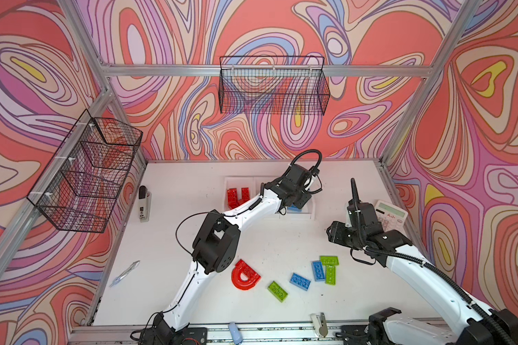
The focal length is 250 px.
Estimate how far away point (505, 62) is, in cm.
67.8
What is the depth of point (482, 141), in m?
0.74
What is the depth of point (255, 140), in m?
1.20
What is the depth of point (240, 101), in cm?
105.1
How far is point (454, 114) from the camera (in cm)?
84.6
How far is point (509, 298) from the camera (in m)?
0.66
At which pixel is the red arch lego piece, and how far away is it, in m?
(243, 277), 0.865 m
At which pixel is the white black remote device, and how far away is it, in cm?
(144, 196), 104.2 cm
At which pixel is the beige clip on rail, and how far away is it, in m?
(320, 327), 0.753 m
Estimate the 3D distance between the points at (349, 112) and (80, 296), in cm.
121.5
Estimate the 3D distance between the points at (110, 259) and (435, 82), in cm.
139.8
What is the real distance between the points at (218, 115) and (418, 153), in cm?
85.6
